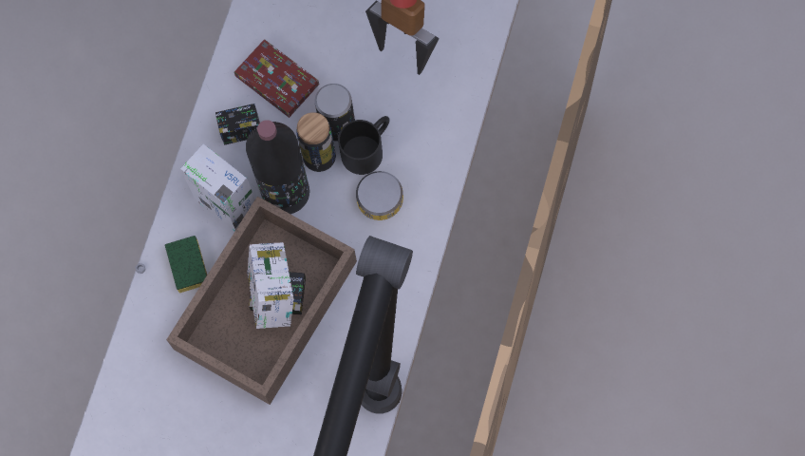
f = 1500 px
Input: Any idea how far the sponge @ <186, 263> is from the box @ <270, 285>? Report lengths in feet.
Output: 0.7 feet
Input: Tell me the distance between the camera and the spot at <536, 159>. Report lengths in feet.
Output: 11.7 feet
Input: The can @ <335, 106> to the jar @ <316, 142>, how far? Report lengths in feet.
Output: 0.3 feet
